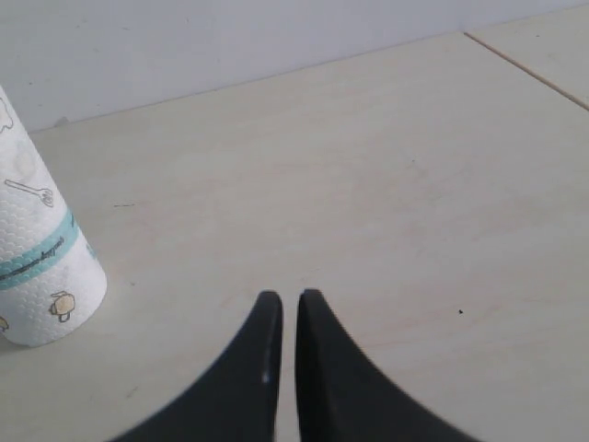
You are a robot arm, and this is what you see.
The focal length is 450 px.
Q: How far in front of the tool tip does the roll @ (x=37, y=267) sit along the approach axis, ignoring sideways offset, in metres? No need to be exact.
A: 0.18
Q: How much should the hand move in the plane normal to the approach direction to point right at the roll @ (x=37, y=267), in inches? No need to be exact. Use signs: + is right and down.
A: -7, 3
